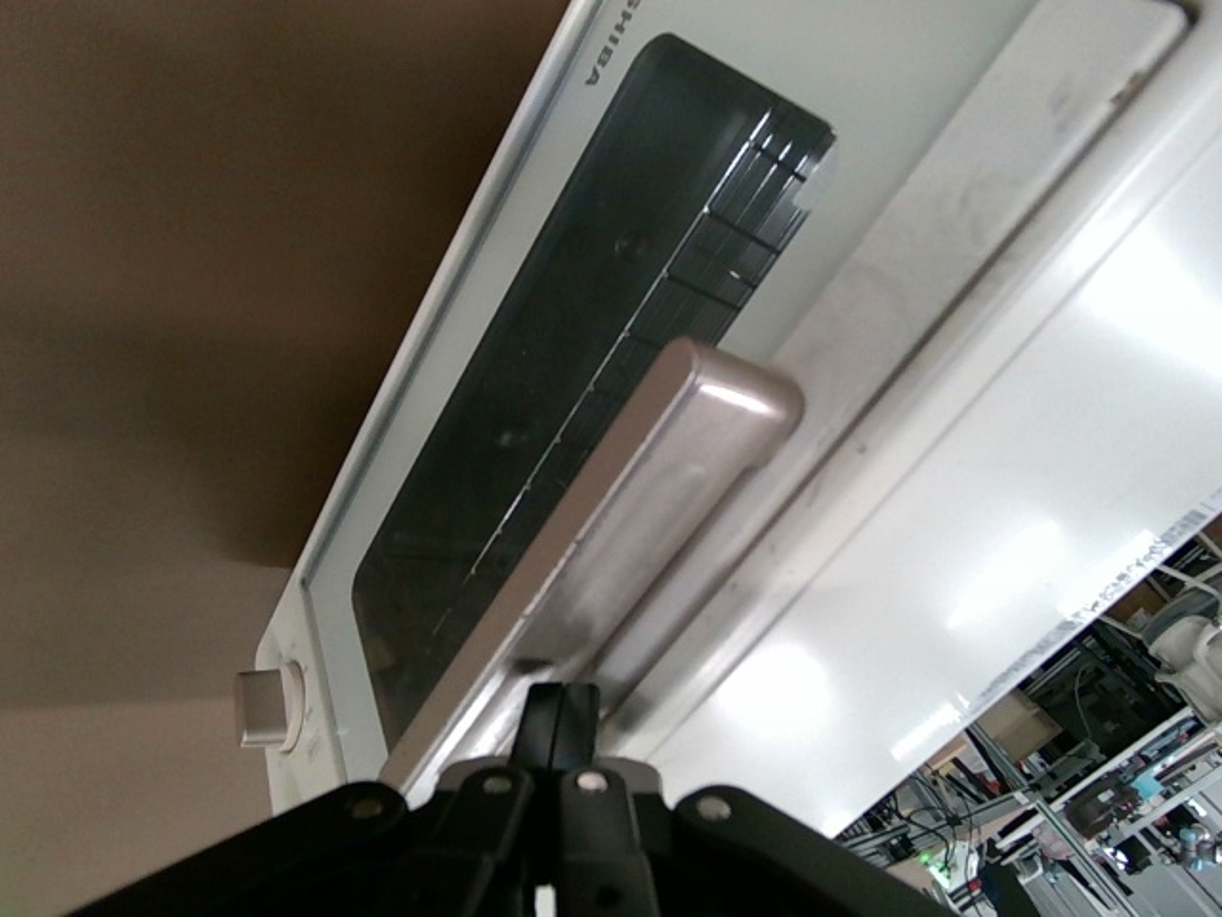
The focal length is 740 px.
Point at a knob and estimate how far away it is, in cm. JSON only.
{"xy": [270, 696], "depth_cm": 30.3}
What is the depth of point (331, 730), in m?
0.273
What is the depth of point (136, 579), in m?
0.325
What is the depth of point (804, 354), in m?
0.137
